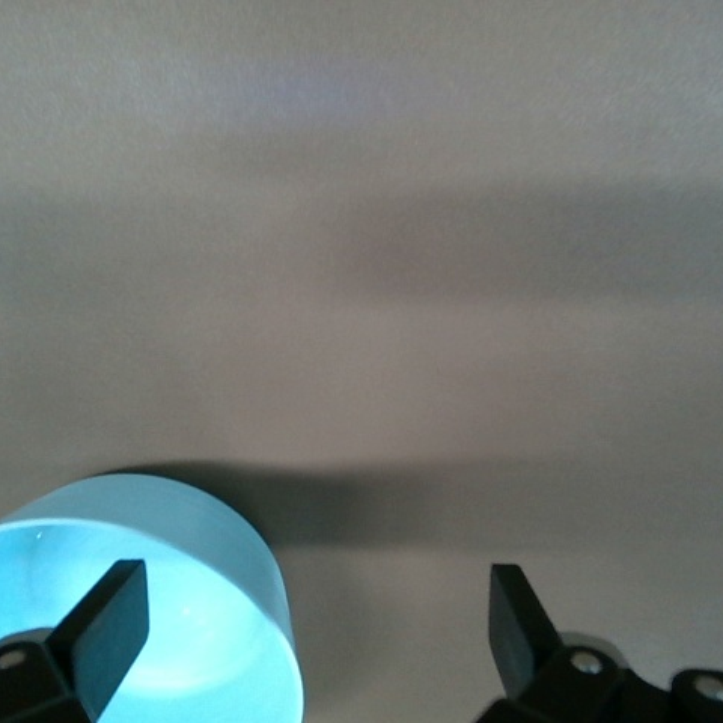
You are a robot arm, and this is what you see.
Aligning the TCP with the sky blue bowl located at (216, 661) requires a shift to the left.
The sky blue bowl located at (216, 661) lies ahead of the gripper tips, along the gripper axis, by 4.5 cm.
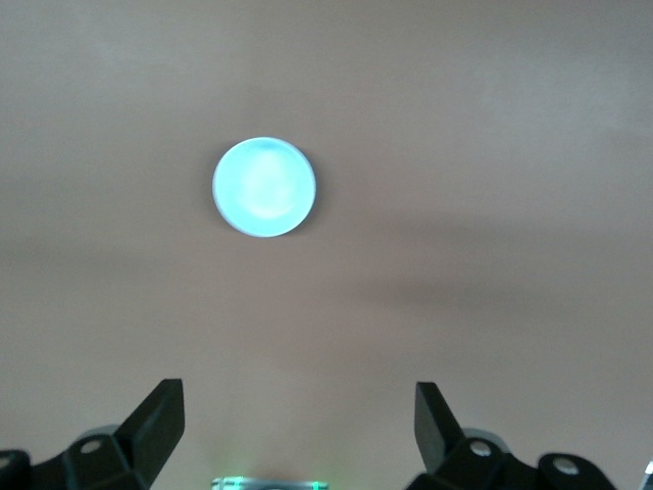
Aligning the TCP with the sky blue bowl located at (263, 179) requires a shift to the left.
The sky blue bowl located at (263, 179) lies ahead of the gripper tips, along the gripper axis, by 36.7 cm.
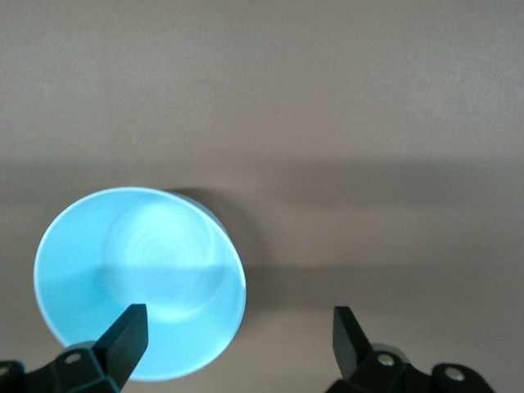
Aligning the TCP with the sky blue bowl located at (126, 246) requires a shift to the left.
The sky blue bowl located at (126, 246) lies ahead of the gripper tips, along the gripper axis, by 5.8 cm.
